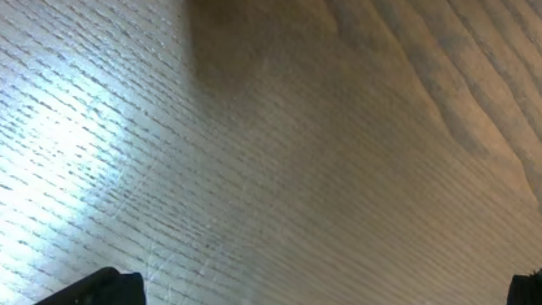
camera to point 199,47 distance pls
Answer:
17.1 cm
Point 527,244 or point 64,59: which one is farther away from the camera?
Answer:
point 527,244
Of the two, point 456,75 and point 311,271, which is closest to the camera?
Answer:
point 456,75
Calculate the distance from point 143,253 to point 64,59.
Answer:
9.0 cm
Tell me if point 143,253 is nearer to the camera than 8.6 cm. Write 1 for yes and 0 for no.
Answer:
0
What distance is point 430,53 from the camera at?
Answer:
18.4 cm
what is distance between point 430,53 and point 456,75
Answer:
1.9 cm
